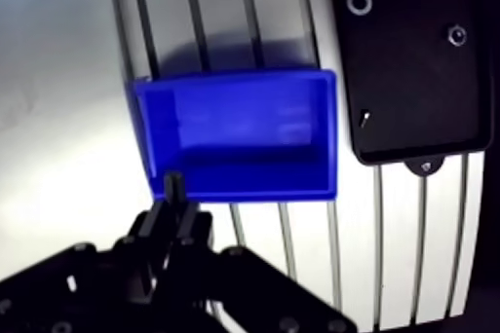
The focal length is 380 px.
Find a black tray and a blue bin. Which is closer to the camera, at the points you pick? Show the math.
Black tray: pixel (416, 75), depth ~ 31.4 cm
Blue bin: pixel (237, 129), depth ~ 35.4 cm
Depths: 31.4 < 35.4
Closer: black tray
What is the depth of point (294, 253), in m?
0.398
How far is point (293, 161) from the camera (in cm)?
35.3
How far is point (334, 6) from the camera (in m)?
0.297
